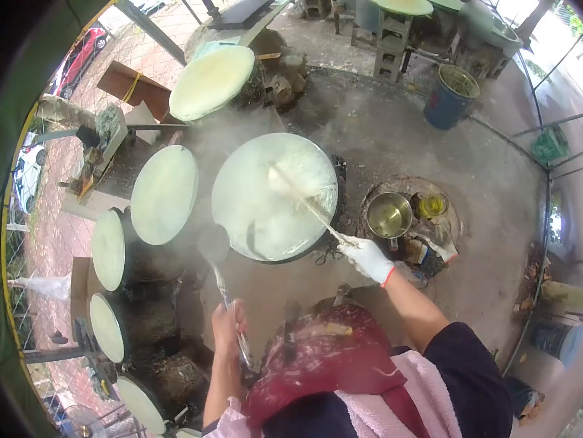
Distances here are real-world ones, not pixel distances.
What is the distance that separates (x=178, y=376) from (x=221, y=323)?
3.297ft

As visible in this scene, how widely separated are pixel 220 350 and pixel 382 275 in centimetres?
36.8

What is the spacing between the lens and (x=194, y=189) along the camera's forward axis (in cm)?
70.4

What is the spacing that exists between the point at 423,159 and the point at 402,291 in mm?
1251

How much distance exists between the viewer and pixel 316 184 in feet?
2.022

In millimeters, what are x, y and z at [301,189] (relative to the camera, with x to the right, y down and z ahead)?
(27, -80, 617)

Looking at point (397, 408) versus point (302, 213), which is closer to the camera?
point (397, 408)

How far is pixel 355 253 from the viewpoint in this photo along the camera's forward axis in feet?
1.615

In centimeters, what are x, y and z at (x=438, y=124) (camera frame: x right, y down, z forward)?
(106.5, -73.0, 129.9)

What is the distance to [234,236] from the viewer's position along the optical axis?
0.647 metres

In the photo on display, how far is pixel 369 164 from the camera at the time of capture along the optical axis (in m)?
1.371

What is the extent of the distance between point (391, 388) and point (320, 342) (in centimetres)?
29.2

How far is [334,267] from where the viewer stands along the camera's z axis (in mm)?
1303

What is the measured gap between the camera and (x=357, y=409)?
161 mm

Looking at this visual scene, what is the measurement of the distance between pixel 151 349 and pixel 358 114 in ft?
6.629

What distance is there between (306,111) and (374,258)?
135.7cm

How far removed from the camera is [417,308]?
366 mm

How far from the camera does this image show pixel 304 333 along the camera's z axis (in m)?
0.521

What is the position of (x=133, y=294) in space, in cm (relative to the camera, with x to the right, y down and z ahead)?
(-85.3, 37.8, 92.7)
